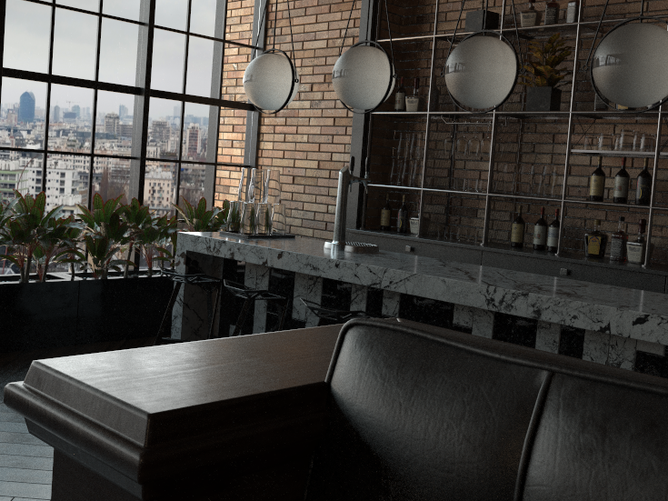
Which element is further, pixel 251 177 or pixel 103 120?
pixel 103 120

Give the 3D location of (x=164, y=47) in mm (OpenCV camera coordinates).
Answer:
(-1391, -1660, 6471)

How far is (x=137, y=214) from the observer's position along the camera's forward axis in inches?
233

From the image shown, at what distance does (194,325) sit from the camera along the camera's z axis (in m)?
4.94

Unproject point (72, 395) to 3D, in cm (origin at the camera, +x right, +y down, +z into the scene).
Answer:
(-19, 10, 57)

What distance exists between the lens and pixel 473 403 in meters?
0.53

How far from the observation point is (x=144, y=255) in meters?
6.58

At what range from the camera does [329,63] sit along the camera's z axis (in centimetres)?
664

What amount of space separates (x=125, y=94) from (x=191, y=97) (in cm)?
63

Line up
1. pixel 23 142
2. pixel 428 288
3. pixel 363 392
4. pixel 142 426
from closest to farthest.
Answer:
pixel 142 426 → pixel 363 392 → pixel 428 288 → pixel 23 142

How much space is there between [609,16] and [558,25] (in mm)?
417

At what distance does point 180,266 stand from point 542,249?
2.48m

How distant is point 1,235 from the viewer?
5.20 meters

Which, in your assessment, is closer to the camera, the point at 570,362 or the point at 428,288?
the point at 570,362

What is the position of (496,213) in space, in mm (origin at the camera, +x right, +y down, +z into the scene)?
(1207, -280, 6070)

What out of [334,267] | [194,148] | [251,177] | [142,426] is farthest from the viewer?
[194,148]

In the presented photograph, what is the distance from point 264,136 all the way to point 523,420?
22.3 feet

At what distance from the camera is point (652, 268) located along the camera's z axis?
15.9 ft

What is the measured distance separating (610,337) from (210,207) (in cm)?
439

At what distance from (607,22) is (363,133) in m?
2.03

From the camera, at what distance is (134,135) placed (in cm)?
637

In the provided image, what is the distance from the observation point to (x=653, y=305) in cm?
322

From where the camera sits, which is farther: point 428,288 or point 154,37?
point 154,37
